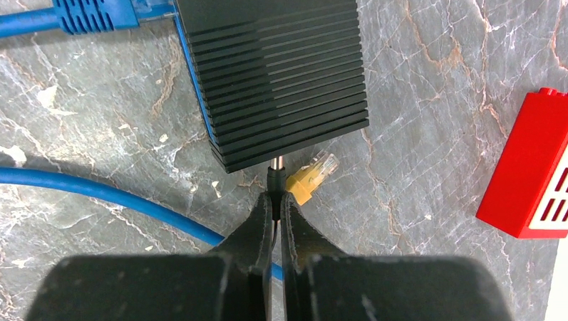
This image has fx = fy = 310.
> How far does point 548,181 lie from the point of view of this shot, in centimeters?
19.9 cm
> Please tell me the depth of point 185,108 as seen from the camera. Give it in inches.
5.1 in
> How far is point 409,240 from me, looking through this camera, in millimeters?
214 mm
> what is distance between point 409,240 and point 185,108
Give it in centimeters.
17.3 cm
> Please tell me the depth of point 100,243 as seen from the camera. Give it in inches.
5.2 in
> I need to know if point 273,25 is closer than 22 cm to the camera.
yes
